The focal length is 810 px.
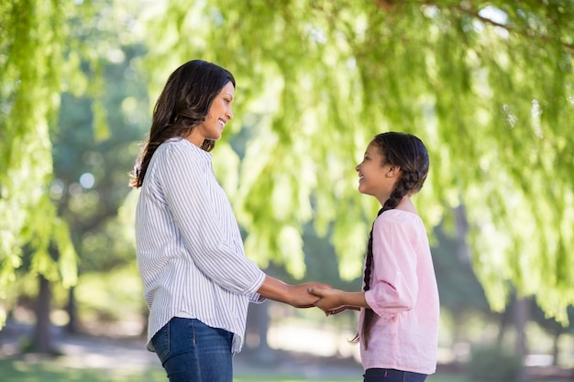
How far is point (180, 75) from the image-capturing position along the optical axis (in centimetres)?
241

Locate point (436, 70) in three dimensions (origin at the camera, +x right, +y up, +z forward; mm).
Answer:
(1141, 914, 6160)

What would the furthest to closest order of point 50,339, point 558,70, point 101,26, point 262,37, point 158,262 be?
1. point 50,339
2. point 101,26
3. point 262,37
4. point 558,70
5. point 158,262

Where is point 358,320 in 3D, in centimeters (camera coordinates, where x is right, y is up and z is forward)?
(23, -42, 262)

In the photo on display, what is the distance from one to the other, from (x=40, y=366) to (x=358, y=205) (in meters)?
12.3

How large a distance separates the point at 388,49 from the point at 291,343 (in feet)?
97.2

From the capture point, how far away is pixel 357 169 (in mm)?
2709

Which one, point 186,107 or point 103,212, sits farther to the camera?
point 103,212

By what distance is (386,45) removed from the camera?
6.12 meters

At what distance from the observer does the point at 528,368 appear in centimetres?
1983

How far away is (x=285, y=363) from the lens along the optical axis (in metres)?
22.6

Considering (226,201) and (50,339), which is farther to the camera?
(50,339)

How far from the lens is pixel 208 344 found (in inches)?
84.5

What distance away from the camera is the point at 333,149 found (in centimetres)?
708

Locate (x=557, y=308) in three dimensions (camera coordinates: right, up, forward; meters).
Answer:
(2.14, -0.93, 6.41)

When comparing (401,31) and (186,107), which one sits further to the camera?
(401,31)

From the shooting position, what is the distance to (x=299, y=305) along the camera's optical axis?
2383 mm

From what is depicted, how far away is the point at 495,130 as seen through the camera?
6.06m

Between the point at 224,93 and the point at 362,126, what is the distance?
13.9 ft

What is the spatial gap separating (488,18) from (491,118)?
0.75 metres

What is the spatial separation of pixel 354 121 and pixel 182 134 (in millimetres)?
4528

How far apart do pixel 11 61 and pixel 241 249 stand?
309 cm

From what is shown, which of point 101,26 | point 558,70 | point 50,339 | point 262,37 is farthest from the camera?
point 50,339
